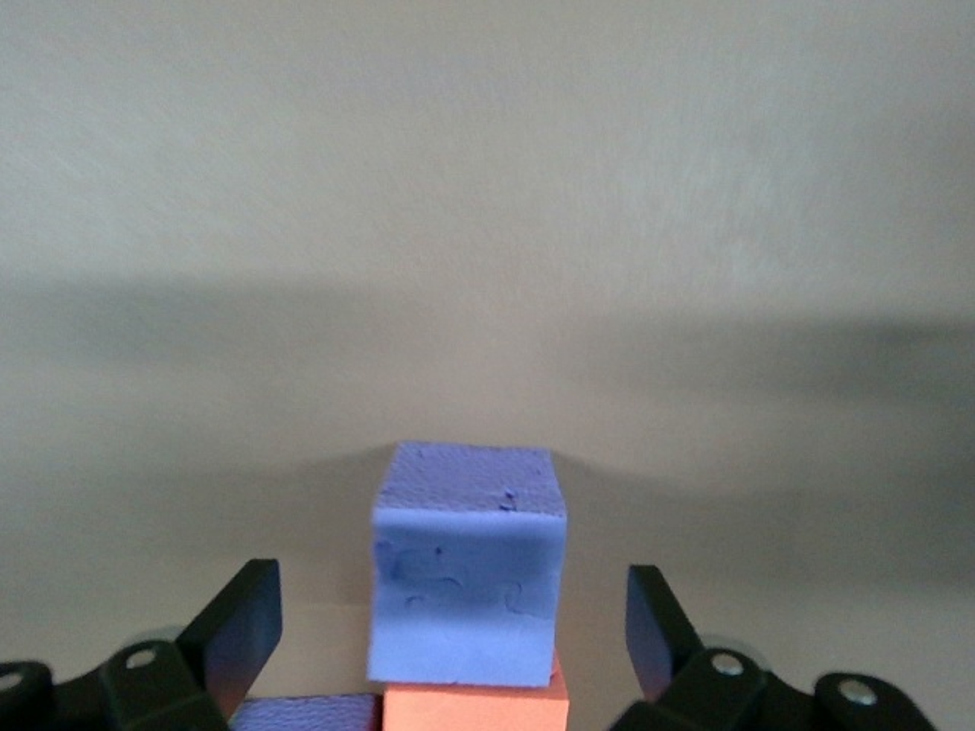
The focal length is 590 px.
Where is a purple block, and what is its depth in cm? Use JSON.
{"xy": [466, 567], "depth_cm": 16.8}
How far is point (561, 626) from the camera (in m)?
0.248
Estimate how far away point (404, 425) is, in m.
0.229
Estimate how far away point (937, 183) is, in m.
0.215
